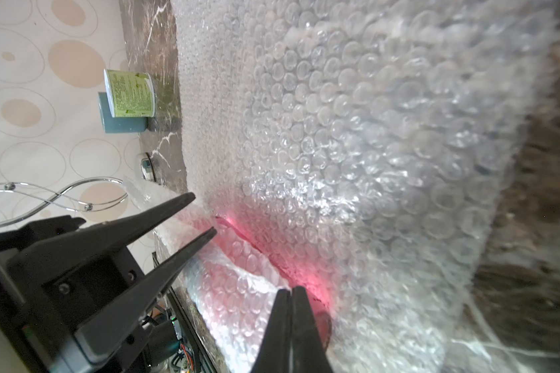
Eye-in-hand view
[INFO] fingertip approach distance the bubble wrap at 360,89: 4.4 centimeters
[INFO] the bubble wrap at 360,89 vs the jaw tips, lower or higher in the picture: Higher
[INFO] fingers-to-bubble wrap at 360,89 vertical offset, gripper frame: Up by 7.4 centimeters
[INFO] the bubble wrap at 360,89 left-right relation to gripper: Right
